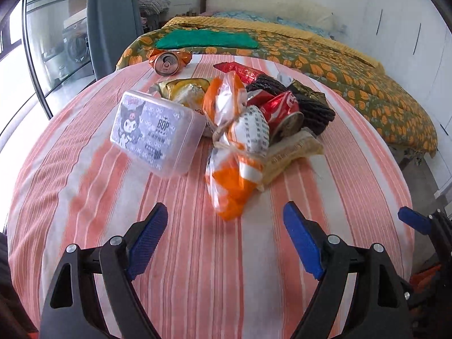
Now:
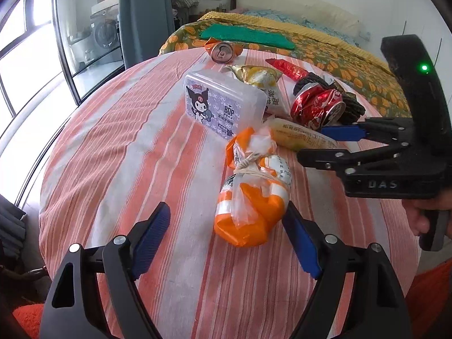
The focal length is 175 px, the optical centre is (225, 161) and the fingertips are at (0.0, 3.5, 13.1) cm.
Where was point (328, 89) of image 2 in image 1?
[280, 93]
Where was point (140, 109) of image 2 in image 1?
[74, 146]
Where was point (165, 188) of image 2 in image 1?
[84, 242]
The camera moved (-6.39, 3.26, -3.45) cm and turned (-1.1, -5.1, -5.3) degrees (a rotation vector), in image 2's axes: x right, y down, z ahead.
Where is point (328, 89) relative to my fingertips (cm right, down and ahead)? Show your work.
Same point in image 1: (280, 93)
Lens distortion: too large to triangulate
Depth by eye ≈ 21.9 cm
Right of the camera ≈ 15.8 cm
Down from the camera ≈ -11.1 cm
From the fingertips = (right, down, depth) - fingertips = (15.8, -11.1, 21.9) - (0.0, 3.5, 13.1) = (15.8, -14.6, 8.8) cm
Is that point where the fingertips would close? no
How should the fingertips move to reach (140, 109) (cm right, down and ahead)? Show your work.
Same point in image 1: (74, 146)
Lens distortion: too large to triangulate
Depth by eye ≈ 21.9 cm
Right of the camera ≈ -12.1 cm
Down from the camera ≈ -7.3 cm
From the fingertips = (right, down, depth) - fingertips = (-12.1, -7.3, 21.9) - (0.0, 3.5, 13.1) = (-12.1, -10.8, 8.8) cm
Is that point where the fingertips would close? no
